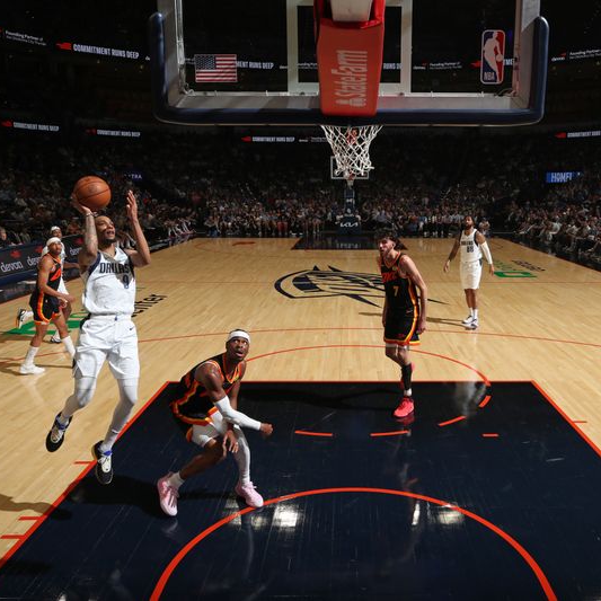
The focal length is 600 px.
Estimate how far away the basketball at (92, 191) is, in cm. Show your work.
Endpoints: (72, 193), (111, 193)
True size ≈ 26.4 cm
Apparent size = 111 - 72 = 39 px
Distance = focal length · true size / apparent size = 600 · 26.4 / 39 = 406.2 cm
